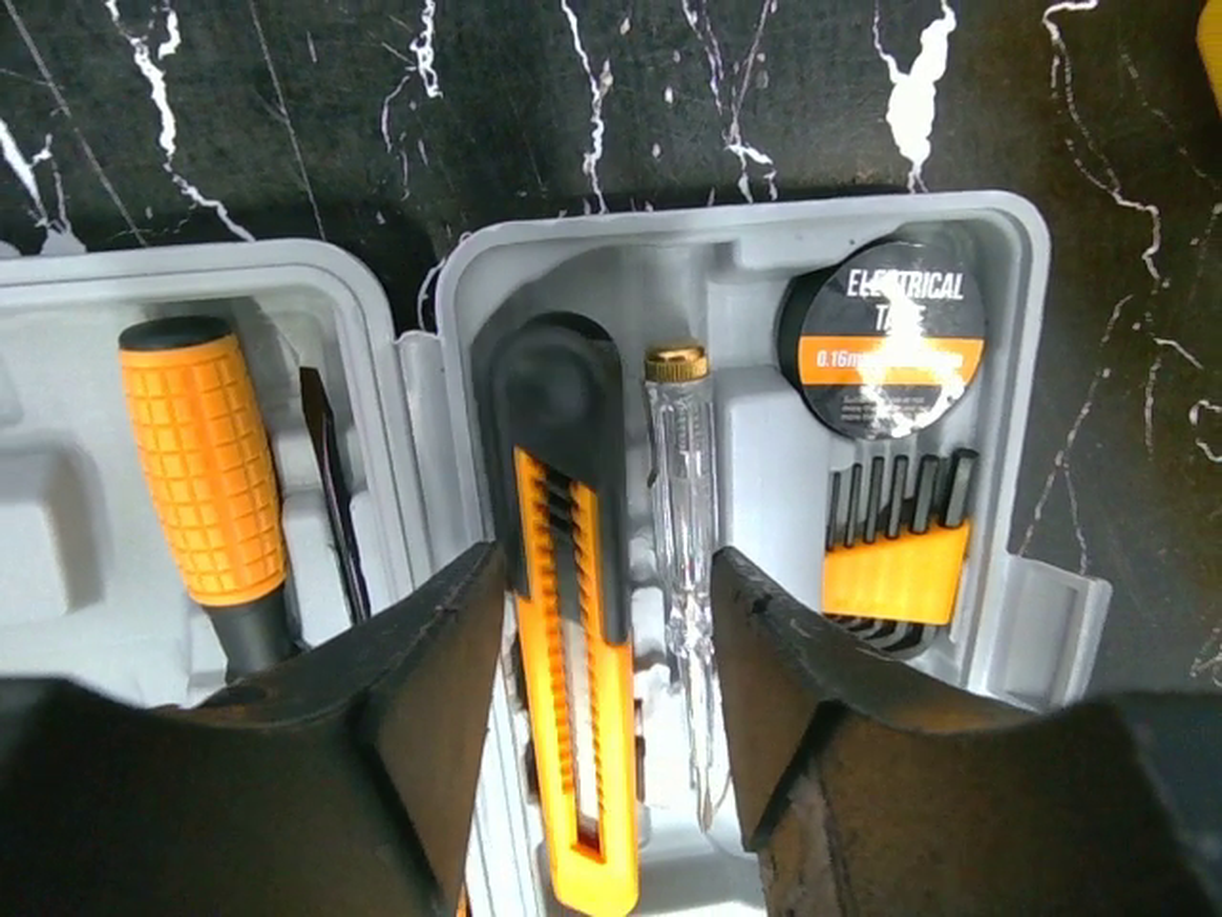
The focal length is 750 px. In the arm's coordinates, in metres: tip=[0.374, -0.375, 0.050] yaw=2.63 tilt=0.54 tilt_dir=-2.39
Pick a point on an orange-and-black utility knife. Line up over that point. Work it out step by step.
Orange-and-black utility knife: at (548, 373)
Where the gripper would land: (601, 554)
Error right in the image ≈ -0.009 m
Error up in the image ≈ 0.037 m
Image right, in the arm's axes = (cos(yaw), sin(yaw)) = (cos(2.63), sin(2.63)) = (-0.872, 0.490)
Image up, in the arm's axes = (-sin(yaw), cos(yaw)) = (-0.490, -0.872)
Move = error right × image right + error up × image up = -0.009 × (-0.872, 0.490) + 0.037 × (-0.490, -0.872) = (-0.010, -0.037) m
New position = tip + move = (0.374, -0.375) + (-0.010, -0.037) = (0.364, -0.412) m
Length of the move = √((-0.010)² + (-0.037)²) = 0.038 m
Already lined up (within 0.02 m)? 0.038 ≥ 0.02, so no
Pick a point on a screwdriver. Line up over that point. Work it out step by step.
Screwdriver: at (197, 425)
Where the gripper would land: (601, 554)
Error right in the image ≈ -0.074 m
Error up in the image ≈ 0.030 m
Image right, in the arm's axes = (cos(yaw), sin(yaw)) = (cos(2.63), sin(2.63)) = (-0.872, 0.490)
Image up, in the arm's axes = (-sin(yaw), cos(yaw)) = (-0.490, -0.872)
Move = error right × image right + error up × image up = -0.074 × (-0.872, 0.490) + 0.030 × (-0.490, -0.872) = (0.050, -0.062) m
New position = tip + move = (0.374, -0.375) + (0.050, -0.062) = (0.424, -0.437) m
Length of the move = √(0.050² + (-0.062)²) = 0.080 m
Already lined up (within 0.02 m)? 0.080 ≥ 0.02, so no
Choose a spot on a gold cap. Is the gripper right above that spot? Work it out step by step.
Gold cap: at (673, 362)
Where the gripper would land: (601, 554)
Error right in the image ≈ 0.017 m
Error up in the image ≈ 0.037 m
Image right, in the arm's axes = (cos(yaw), sin(yaw)) = (cos(2.63), sin(2.63)) = (-0.872, 0.490)
Image up, in the arm's axes = (-sin(yaw), cos(yaw)) = (-0.490, -0.872)
Move = error right × image right + error up × image up = 0.017 × (-0.872, 0.490) + 0.037 × (-0.490, -0.872) = (-0.033, -0.024) m
New position = tip + move = (0.374, -0.375) + (-0.033, -0.024) = (0.341, -0.399) m
Length of the move = √((-0.033)² + (-0.024)²) = 0.041 m
Lined up (within 0.02 m)? 0.041 ≥ 0.02, so no
